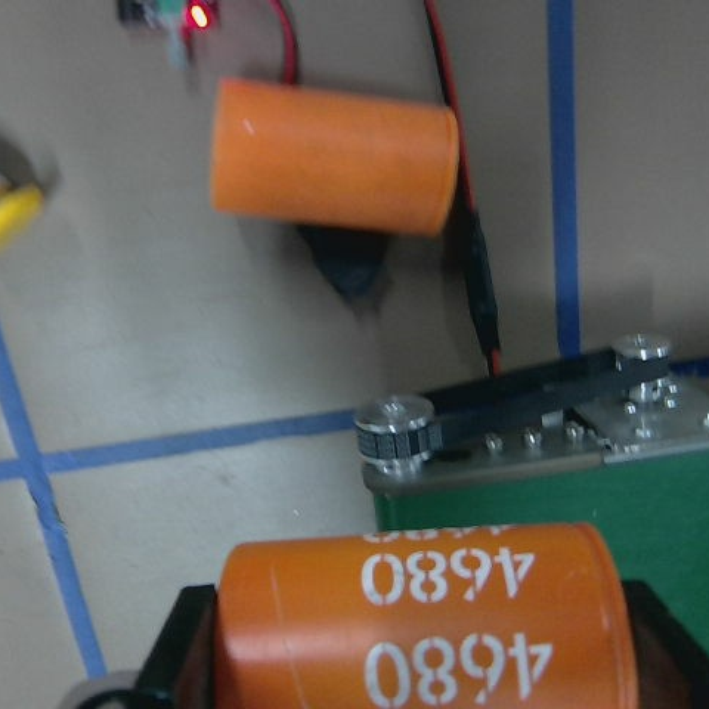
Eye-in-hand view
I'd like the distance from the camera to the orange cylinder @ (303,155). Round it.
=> 22 cm
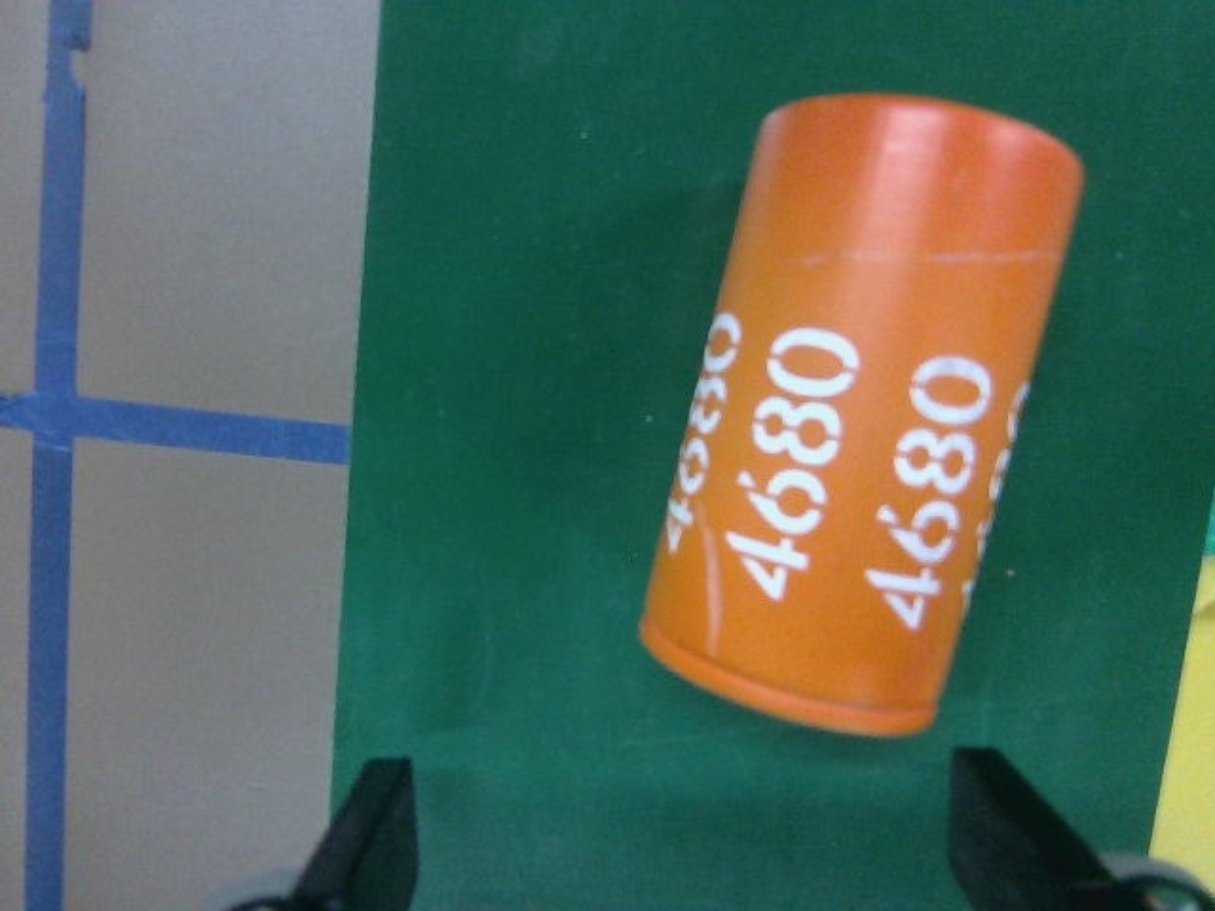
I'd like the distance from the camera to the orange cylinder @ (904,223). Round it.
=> 12 cm
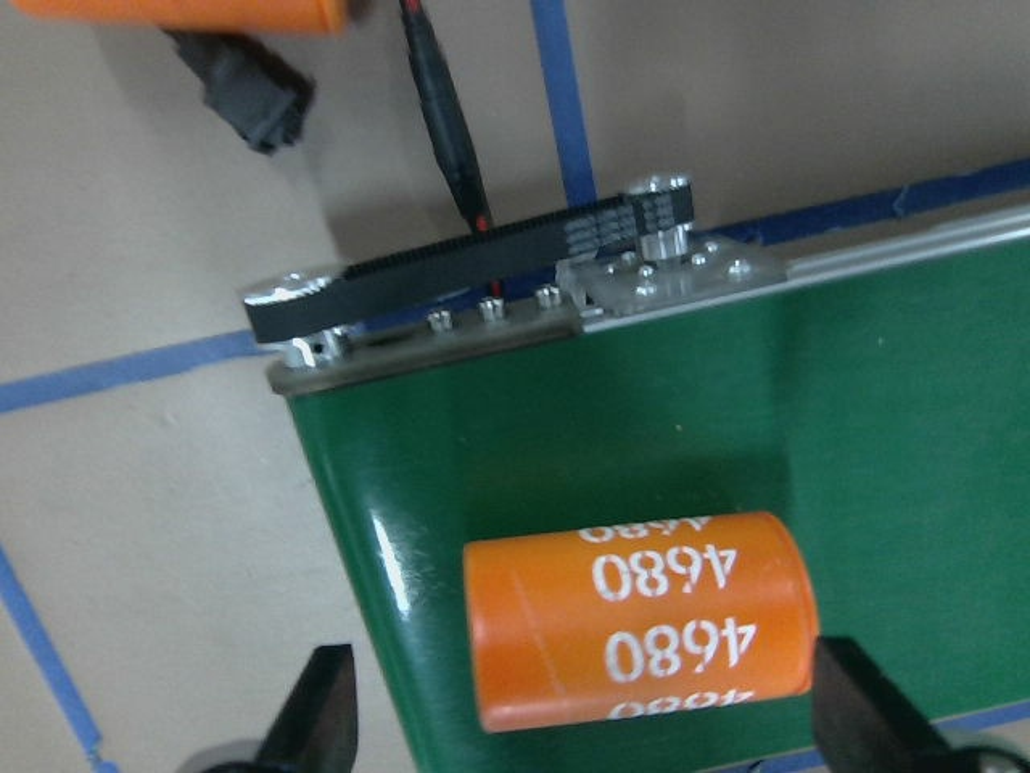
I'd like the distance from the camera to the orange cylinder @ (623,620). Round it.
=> 18 cm
